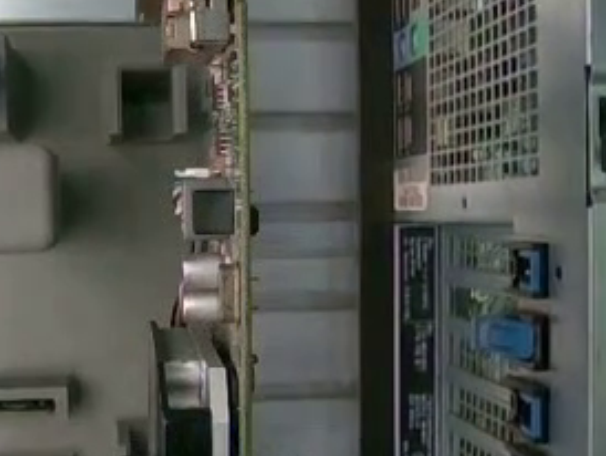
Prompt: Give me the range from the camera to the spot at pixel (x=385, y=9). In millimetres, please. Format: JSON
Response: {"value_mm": 379}

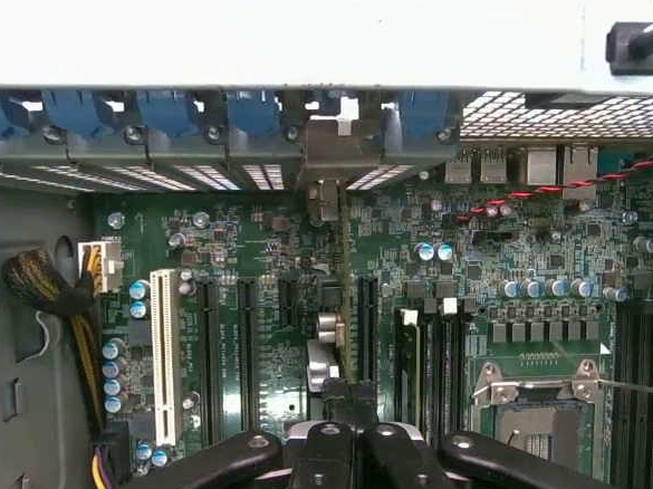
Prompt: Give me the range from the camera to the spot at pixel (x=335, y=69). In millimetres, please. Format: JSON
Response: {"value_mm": 76}

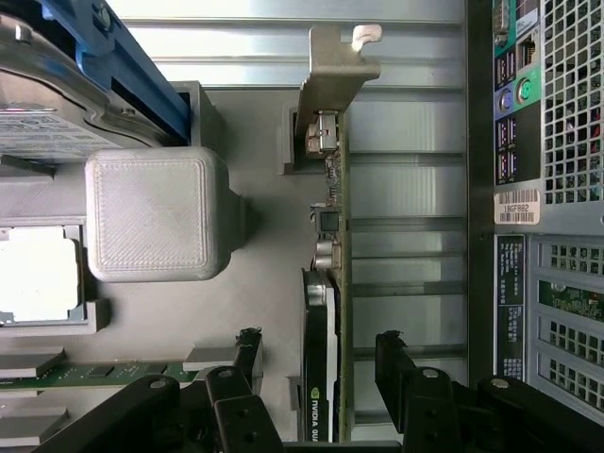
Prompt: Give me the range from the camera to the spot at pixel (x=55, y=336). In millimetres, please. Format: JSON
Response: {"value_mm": 213}

